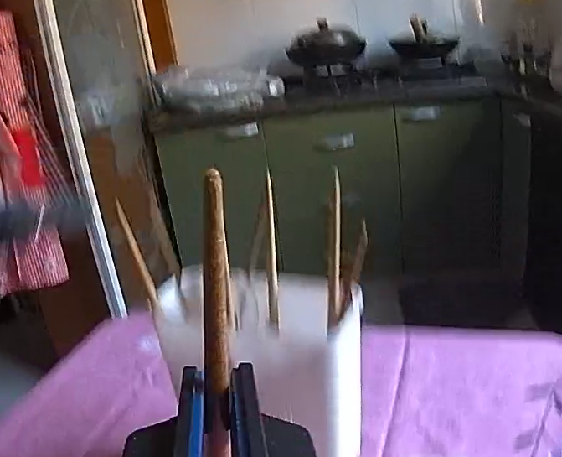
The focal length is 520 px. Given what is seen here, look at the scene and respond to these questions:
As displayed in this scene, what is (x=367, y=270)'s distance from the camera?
6.628 ft

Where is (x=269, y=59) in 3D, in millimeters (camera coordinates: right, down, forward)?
(-38, -750, 2220)

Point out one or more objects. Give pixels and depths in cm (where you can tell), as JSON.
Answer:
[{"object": "holder", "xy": [297, 371], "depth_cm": 31.1}, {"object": "table", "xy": [465, 421], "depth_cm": 41.6}, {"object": "wooden chopstick", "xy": [215, 278]}]

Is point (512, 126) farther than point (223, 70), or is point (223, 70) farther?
point (223, 70)

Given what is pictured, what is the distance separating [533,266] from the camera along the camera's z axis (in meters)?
1.598

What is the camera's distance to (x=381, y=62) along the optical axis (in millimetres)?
2184

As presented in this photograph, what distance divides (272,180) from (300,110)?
282 millimetres

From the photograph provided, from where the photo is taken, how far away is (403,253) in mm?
1980

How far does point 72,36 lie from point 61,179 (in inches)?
16.78

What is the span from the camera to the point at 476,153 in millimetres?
1801

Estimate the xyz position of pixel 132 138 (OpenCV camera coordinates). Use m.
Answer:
(-0.507, -0.316, 1.721)

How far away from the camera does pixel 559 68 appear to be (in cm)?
137.9

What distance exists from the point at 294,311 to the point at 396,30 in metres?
2.102

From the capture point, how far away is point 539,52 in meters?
1.883

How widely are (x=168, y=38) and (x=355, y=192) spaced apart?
109.1 cm

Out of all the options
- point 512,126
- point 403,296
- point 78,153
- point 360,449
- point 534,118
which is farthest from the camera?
point 403,296

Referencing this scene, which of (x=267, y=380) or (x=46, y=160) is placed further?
(x=46, y=160)

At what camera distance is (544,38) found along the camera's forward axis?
1.990m
